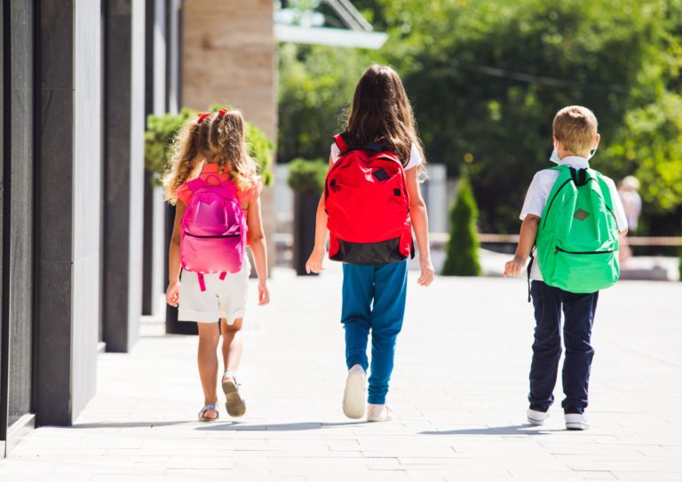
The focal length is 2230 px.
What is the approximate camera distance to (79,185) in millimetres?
11383

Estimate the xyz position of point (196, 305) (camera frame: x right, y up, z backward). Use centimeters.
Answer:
(-74, -33, -1135)

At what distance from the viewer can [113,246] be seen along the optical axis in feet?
55.0

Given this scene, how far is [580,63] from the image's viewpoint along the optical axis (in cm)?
6254

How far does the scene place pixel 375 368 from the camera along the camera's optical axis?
11659 mm

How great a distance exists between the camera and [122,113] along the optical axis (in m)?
16.9

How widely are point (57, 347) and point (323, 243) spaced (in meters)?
1.48

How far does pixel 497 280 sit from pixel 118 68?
24260mm

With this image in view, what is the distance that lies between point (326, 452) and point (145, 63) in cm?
1328

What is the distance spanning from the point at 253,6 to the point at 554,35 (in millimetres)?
27680

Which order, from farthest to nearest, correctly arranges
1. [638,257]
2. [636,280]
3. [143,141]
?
[638,257] > [636,280] > [143,141]

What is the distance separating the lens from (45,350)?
36.4ft

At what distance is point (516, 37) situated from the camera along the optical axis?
64843 mm

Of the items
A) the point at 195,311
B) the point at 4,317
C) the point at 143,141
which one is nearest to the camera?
the point at 4,317

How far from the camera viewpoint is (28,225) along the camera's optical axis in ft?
35.5

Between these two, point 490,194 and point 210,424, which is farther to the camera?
point 490,194

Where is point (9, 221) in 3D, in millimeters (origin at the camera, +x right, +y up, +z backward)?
(-1418, 84, -9518)

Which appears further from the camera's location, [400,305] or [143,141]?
[143,141]

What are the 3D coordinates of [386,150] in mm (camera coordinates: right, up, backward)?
(233, 461, -11321)

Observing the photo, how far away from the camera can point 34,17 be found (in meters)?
11.0

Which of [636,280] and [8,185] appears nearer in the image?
[8,185]

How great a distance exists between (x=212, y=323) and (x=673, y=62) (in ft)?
199

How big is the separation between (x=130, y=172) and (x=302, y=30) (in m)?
25.6
